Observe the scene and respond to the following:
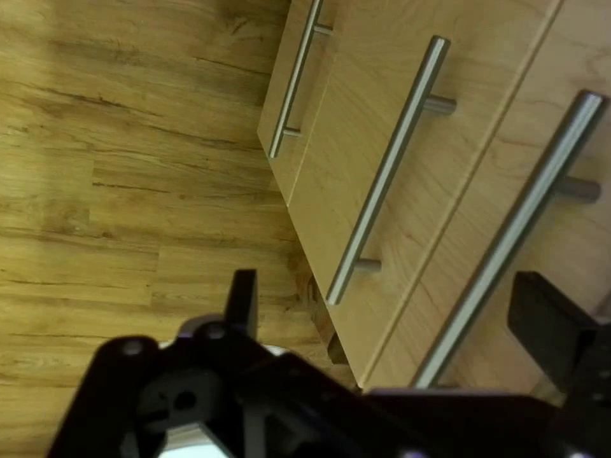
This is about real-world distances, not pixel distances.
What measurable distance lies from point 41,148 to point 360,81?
0.702 meters

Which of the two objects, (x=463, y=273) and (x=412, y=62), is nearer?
(x=463, y=273)

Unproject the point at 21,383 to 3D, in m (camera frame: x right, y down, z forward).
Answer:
(-0.700, 0.382, 1.142)

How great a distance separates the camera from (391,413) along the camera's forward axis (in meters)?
0.085

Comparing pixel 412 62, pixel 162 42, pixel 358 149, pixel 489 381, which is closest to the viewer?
pixel 489 381

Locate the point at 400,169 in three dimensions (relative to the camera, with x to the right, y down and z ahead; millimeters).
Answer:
(68, -43, 337)

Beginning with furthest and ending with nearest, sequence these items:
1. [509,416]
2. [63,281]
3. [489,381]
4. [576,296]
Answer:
1. [63,281]
2. [489,381]
3. [576,296]
4. [509,416]

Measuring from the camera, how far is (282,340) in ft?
4.151

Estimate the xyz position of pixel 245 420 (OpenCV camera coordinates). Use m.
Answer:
(-0.012, 0.039, 0.096)

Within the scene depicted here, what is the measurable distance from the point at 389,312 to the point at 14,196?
0.871 metres

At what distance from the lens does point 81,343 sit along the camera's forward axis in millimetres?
1122

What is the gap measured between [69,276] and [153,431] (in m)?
1.038

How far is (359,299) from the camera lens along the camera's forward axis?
1.185 ft

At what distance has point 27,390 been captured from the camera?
115.7 centimetres

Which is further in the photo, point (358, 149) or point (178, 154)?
point (178, 154)

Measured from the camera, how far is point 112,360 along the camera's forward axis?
0.101 m

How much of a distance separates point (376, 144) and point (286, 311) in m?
0.887

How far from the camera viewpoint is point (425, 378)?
10.02 inches

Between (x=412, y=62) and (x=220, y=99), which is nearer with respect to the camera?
(x=412, y=62)

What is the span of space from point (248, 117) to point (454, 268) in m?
0.740

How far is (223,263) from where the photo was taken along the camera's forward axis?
1097mm

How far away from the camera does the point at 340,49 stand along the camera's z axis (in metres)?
0.504

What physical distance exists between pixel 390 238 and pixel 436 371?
110mm
